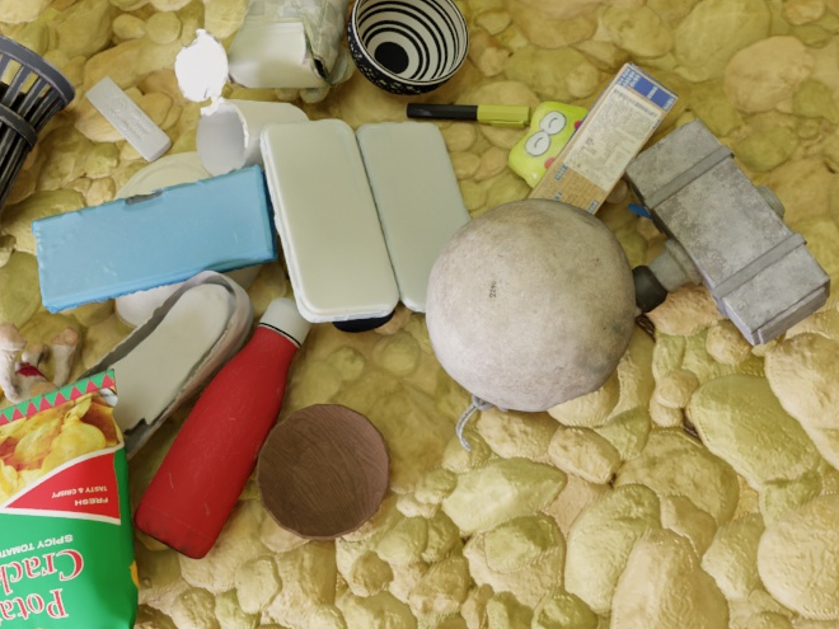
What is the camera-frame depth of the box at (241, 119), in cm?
113.6
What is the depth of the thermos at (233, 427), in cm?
102.6
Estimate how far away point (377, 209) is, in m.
1.036
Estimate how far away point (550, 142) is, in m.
1.042
